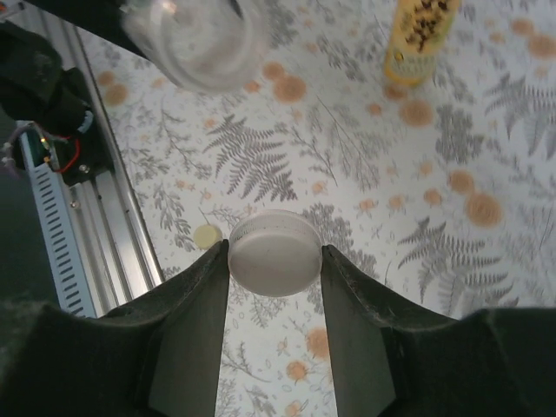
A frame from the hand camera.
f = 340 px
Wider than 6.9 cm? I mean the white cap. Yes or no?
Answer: no
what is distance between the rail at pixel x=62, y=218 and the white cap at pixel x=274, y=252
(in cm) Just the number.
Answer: 43.9
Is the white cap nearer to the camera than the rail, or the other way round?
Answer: white cap
